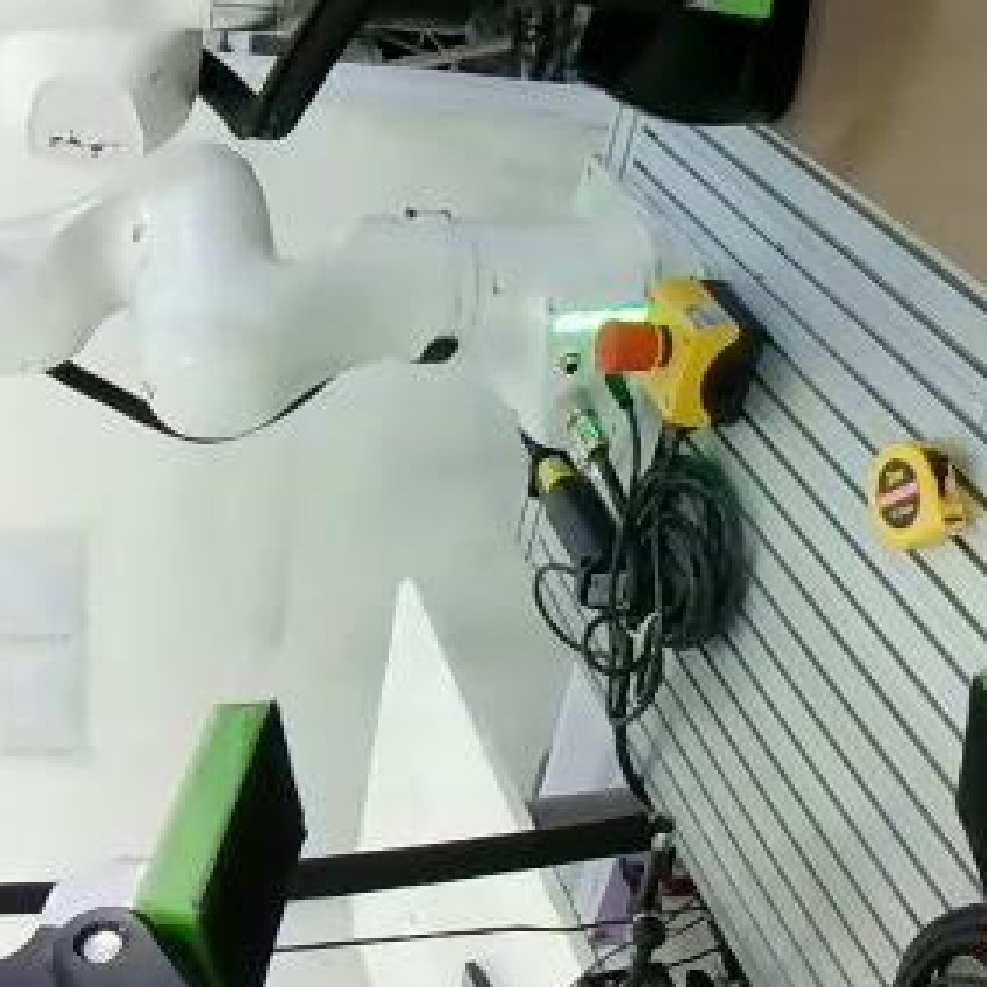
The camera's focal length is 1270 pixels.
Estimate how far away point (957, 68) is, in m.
0.481
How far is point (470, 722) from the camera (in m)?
1.147
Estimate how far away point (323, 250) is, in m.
0.904
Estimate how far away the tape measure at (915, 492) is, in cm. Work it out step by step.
True size ≈ 5.8 cm
Edge pixels: (903, 443), (928, 544)
Size in pixels = √((928 - 903)² + (544 - 443)²) = 104 px
Depth = focal length · true size / size in pixels = 1270 · 5.8 / 104 = 70.8 cm
